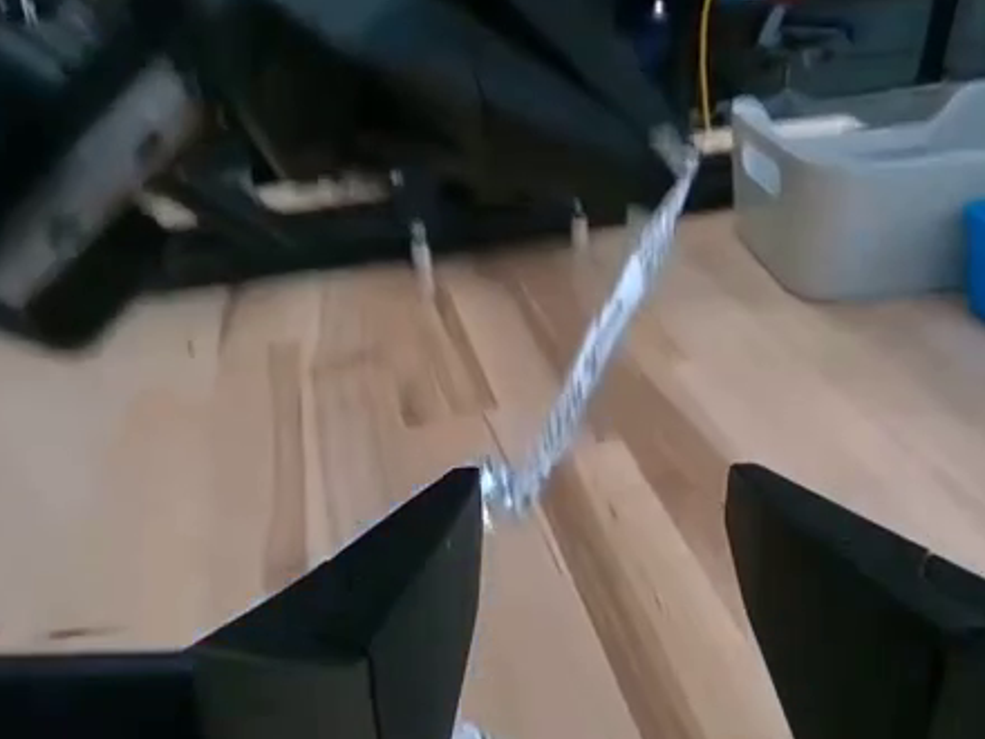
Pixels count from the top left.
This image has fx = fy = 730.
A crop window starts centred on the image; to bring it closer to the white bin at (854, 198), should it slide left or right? Right
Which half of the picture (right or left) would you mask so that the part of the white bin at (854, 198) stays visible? Left
